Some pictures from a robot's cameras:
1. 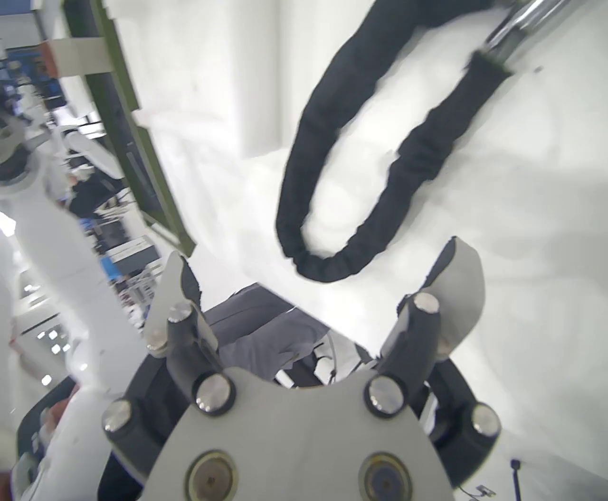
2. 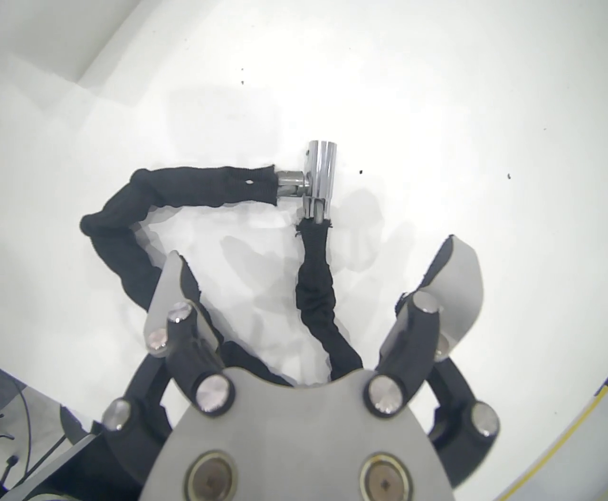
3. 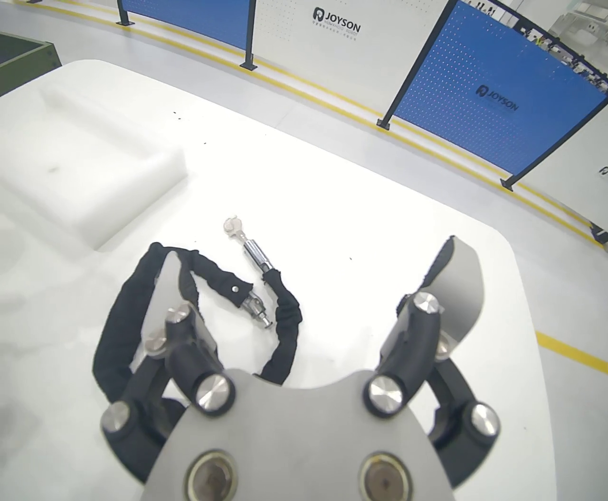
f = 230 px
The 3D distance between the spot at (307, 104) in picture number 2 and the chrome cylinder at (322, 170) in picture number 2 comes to 4.8 centimeters.
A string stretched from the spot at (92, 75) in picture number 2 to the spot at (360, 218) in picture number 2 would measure 19.6 centimeters.
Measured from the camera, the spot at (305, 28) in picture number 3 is 190.9 centimeters away.
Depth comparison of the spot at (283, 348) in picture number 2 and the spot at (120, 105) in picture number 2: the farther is the spot at (283, 348) in picture number 2.
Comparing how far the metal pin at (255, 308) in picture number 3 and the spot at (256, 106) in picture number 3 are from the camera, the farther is the spot at (256, 106) in picture number 3.
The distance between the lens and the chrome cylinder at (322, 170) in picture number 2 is 13.7 centimeters.
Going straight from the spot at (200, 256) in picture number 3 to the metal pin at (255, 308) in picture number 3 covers 8.8 centimeters.
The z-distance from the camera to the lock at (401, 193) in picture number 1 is 16.9 centimeters.
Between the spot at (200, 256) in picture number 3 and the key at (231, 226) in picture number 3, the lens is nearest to the spot at (200, 256) in picture number 3.
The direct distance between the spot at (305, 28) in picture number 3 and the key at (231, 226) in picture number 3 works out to 245.9 centimeters.
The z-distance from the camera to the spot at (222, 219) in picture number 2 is 15.5 centimeters.
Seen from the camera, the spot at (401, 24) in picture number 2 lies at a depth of 14.1 centimeters.
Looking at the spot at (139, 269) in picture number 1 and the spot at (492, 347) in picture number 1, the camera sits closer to the spot at (492, 347) in picture number 1.
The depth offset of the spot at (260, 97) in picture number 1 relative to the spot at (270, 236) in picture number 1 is -12.9 centimeters.
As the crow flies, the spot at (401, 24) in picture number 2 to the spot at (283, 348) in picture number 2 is 24.8 centimeters.
